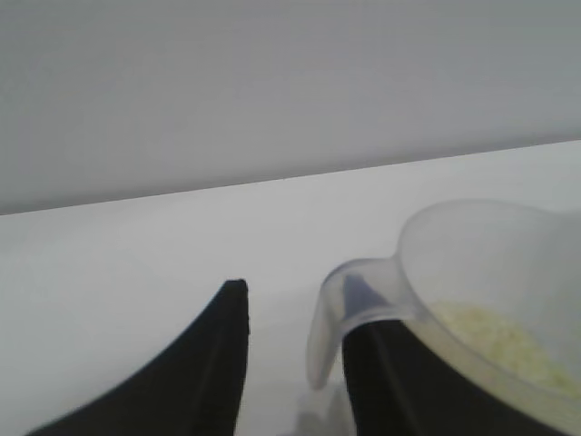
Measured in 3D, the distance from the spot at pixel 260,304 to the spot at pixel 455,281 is 8.8cm.
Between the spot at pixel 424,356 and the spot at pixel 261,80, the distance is 21.0cm.
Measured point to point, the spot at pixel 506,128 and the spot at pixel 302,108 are 16.1cm apart.
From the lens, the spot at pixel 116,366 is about 17.5cm away.
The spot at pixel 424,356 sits 8.4cm from the camera.
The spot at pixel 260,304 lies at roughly 20.6cm from the camera.
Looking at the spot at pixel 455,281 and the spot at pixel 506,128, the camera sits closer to the spot at pixel 455,281.
